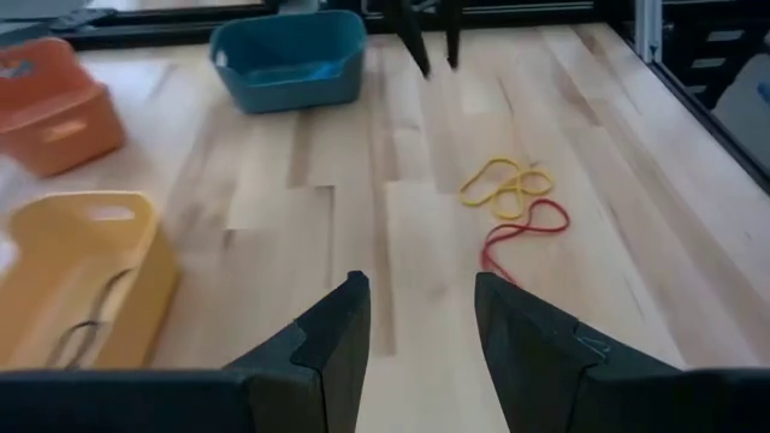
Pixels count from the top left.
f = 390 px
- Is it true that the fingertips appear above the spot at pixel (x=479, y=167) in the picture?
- No.
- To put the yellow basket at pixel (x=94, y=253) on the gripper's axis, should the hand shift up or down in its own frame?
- Down.
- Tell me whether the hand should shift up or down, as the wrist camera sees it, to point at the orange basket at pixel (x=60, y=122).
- Up.
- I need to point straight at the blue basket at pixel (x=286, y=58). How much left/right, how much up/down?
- 13.0 centimeters to the left; 7.9 centimeters up.
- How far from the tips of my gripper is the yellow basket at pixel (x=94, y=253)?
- 29.4 centimeters.
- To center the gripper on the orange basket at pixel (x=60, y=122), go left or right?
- Left.
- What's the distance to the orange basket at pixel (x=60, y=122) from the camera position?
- 32.9 centimeters.
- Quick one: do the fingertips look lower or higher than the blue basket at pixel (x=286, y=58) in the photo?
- Lower.
